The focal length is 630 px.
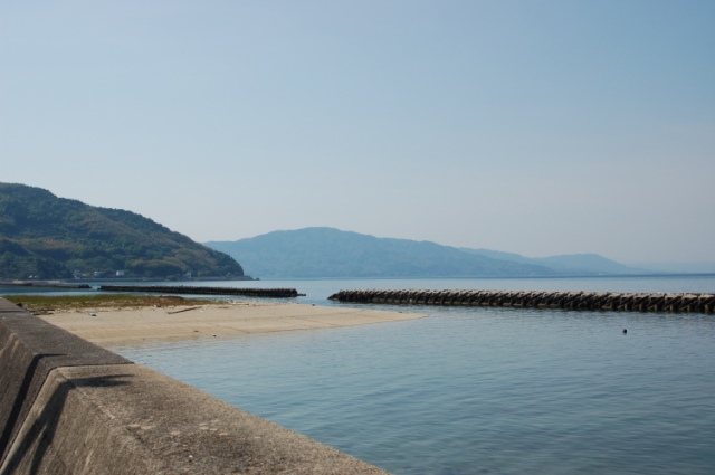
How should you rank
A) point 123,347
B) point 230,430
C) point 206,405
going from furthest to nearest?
point 123,347 > point 206,405 > point 230,430

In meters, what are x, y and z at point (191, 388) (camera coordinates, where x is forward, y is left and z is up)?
(8.28, 2.17, -1.97)

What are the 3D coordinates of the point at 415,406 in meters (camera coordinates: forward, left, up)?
(15.85, -1.44, -4.22)

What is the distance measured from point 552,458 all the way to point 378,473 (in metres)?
7.89

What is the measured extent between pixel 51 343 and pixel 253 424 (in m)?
6.82

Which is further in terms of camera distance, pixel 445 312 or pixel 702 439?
pixel 445 312

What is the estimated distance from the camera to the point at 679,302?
59.6 m

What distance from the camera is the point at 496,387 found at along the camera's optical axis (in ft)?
61.2

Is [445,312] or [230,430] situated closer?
[230,430]

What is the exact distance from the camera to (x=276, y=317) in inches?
1745

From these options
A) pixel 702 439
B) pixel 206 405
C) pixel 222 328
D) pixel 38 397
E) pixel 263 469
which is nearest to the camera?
pixel 263 469

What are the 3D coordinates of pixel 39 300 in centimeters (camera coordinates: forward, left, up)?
(5894, 2954, -581)

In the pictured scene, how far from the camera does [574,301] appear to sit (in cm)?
6719

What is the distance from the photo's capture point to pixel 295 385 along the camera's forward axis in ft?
61.0

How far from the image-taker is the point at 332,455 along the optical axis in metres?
5.15

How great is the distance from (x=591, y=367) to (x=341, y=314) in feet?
95.2

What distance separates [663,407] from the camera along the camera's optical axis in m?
16.0

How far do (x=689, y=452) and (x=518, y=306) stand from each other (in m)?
58.0

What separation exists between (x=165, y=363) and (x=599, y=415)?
48.2ft

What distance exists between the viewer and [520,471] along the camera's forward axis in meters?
10.7

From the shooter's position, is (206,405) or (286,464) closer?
(286,464)

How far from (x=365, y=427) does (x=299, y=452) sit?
8719 millimetres

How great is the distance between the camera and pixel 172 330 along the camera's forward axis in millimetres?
34250
